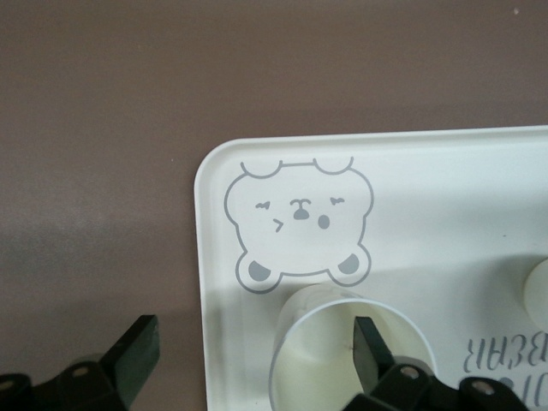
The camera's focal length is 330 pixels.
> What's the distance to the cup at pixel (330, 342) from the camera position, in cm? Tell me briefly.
From the viewpoint of this photo, the cup at pixel (330, 342) is 22.7 cm away.
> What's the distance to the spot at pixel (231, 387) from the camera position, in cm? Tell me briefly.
From the viewpoint of this photo, the spot at pixel (231, 387) is 22.1 cm away.
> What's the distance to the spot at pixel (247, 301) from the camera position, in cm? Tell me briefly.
From the viewpoint of this photo, the spot at pixel (247, 301) is 22.5 cm away.
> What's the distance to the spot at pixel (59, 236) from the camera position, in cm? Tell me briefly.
From the viewpoint of this photo, the spot at pixel (59, 236) is 22.2 cm away.
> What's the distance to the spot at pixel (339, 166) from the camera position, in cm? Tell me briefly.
From the viewpoint of this photo, the spot at pixel (339, 166) is 23.1 cm away.
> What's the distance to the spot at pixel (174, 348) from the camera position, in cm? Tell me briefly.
From the viewpoint of this photo, the spot at pixel (174, 348) is 22.5 cm away.
